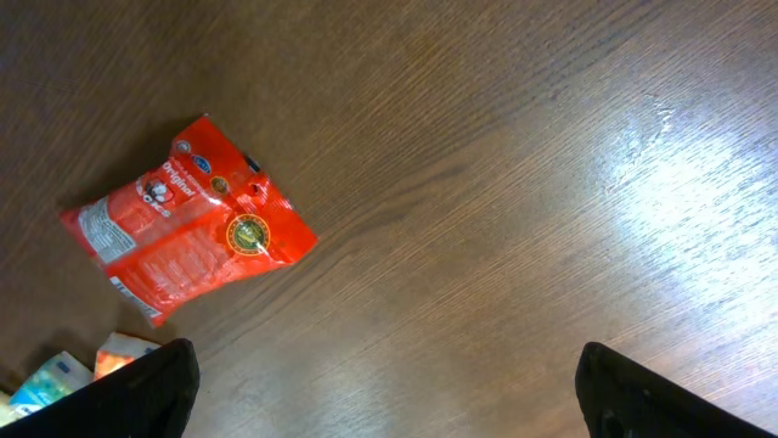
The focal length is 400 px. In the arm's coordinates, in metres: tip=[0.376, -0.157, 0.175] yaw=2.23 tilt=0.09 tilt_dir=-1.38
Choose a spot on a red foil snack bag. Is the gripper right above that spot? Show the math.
Red foil snack bag: pixel (189, 219)
Going straight down, the gripper lands at: (410, 167)
Gap right in the picture: about -0.140 m
Gap up in the picture: about -0.029 m
Picture right, in the arm's axes = (cos(yaw), sin(yaw)) = (cos(2.23), sin(2.23)) = (-0.612, 0.790)
Picture up, in the arm's axes = (-sin(yaw), cos(yaw)) = (-0.790, -0.612)
Move = gap right * picture right + gap up * picture up = -0.140 * (-0.612, 0.790) + (-0.029) * (-0.790, -0.612) = (0.109, -0.093) m
Goal = tip + move = (0.376, -0.157) + (0.109, -0.093) = (0.485, -0.250) m
Distance to move = sqrt(0.109^2 + (-0.093)^2) = 0.143 m
Lined up (within 0.02 m)? 0.143 >= 0.02, so no
